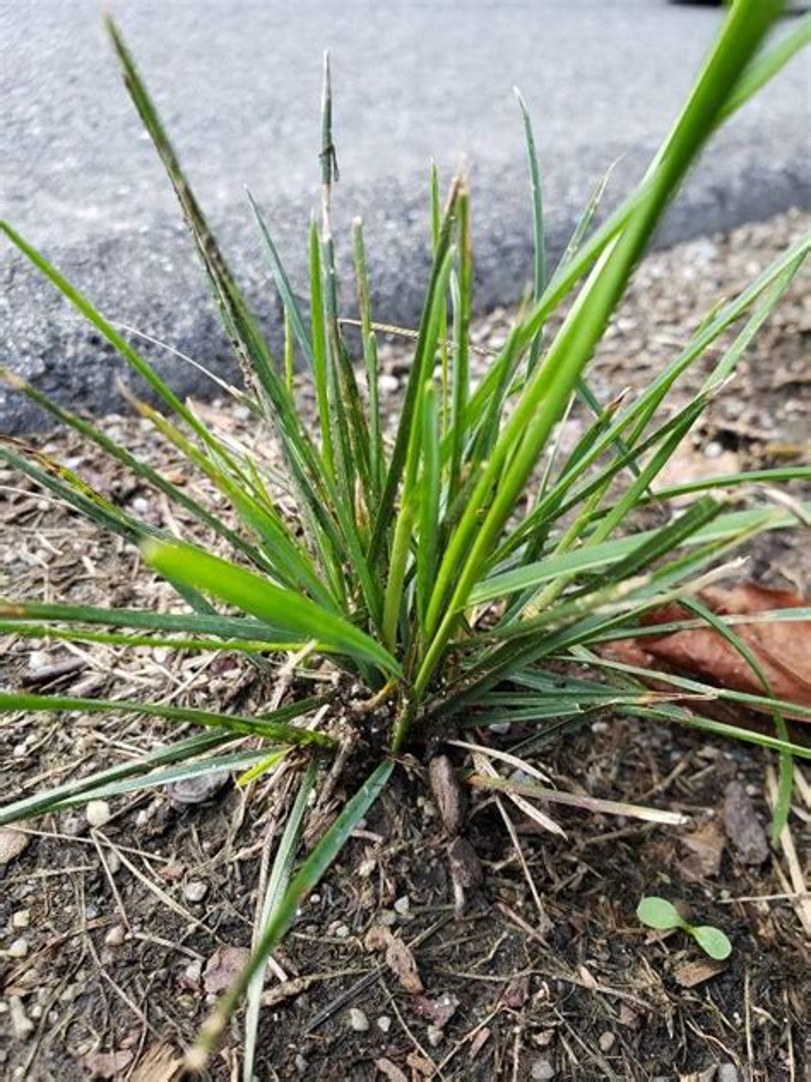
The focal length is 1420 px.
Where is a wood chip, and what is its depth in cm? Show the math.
Position in the image: (745, 826)
Endpoints: (729, 783), (757, 865)
Size in pixels = sqrt((757 - 729)^2 + (865 - 783)^2) = 87 px
Physical size ≈ 2.3 cm
Distance from the camera = focal length * physical size / size in pixels = 1420 * 2.3 / 87 = 37.5 cm
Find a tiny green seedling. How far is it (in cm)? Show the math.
Position in the image: (674, 920)
Endpoints: (639, 904), (731, 952)
Size in pixels = sqrt((731 - 639)^2 + (952 - 904)^2) = 104 px
Physical size ≈ 2.5 cm
Distance from the camera = focal length * physical size / size in pixels = 1420 * 2.5 / 104 = 34.1 cm
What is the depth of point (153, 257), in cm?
46.2
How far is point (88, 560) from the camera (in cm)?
39.2
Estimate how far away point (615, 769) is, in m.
0.376
